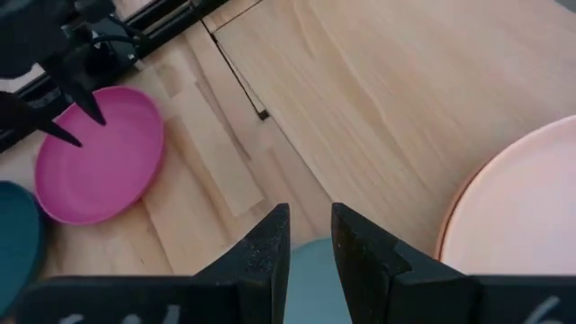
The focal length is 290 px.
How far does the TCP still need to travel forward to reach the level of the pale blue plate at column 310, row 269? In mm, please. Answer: 154 mm
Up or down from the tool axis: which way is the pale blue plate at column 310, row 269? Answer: down
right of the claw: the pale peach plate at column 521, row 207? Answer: yes
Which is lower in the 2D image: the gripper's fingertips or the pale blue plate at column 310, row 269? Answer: the pale blue plate at column 310, row 269
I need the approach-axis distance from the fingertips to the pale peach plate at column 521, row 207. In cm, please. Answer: 3.0 cm
